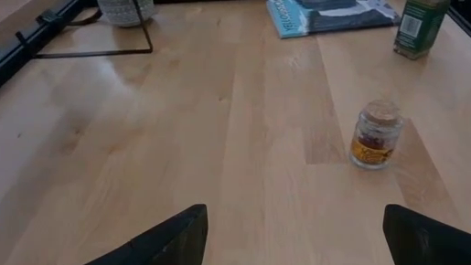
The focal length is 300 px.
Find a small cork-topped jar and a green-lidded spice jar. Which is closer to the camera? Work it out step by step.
Small cork-topped jar: at (379, 126), depth ≈ 25.8 cm
Green-lidded spice jar: at (423, 14), depth ≈ 39.0 cm
Comparison: 25.8 < 39.0
Closer to the camera: small cork-topped jar
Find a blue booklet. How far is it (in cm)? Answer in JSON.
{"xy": [303, 17], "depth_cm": 52.0}
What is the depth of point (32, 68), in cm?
45.2
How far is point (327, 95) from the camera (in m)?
0.375
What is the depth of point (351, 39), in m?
0.475
